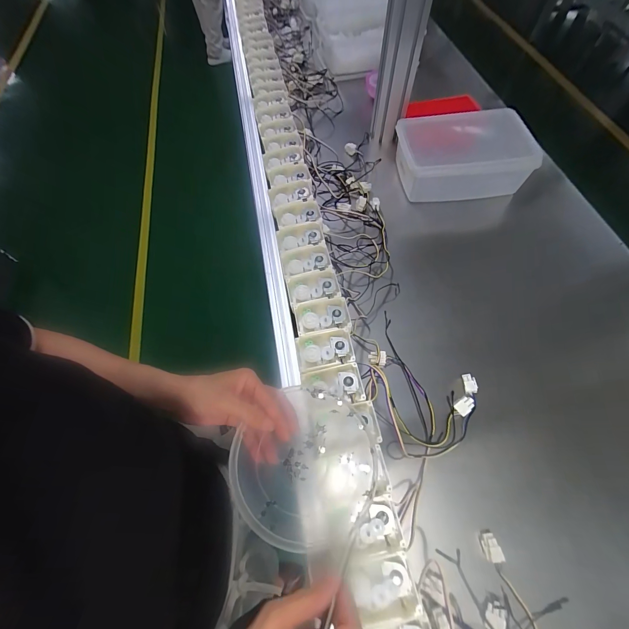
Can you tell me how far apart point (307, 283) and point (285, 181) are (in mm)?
215

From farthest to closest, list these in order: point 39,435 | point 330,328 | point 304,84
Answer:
point 304,84
point 330,328
point 39,435

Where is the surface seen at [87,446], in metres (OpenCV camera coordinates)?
(-0.156, 0.091, 0.212)

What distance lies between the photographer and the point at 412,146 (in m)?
0.805

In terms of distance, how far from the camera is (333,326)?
44.0cm

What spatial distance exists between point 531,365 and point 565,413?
17.9cm

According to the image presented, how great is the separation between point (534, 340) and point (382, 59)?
935mm

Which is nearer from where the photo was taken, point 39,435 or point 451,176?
point 39,435

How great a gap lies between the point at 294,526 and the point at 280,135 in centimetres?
65.2

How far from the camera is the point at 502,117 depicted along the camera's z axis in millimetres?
784

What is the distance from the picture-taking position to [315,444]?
33.7 centimetres

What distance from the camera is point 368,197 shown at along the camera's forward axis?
74.8cm

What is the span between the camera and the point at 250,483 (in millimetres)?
341

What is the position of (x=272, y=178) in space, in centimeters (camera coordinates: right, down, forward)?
(-7.8, -25.0, 56.8)

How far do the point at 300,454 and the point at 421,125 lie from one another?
0.810 metres

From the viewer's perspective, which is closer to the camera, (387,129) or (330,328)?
(330,328)

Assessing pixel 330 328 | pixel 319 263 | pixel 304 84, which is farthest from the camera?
pixel 304 84

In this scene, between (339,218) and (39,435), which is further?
(339,218)

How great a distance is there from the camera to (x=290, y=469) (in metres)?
0.331

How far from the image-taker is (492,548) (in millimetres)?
433

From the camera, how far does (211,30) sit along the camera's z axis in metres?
1.990

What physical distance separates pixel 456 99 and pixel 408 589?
3.613ft

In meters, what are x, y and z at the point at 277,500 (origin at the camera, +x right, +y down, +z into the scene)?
(-0.040, 0.199, 0.331)
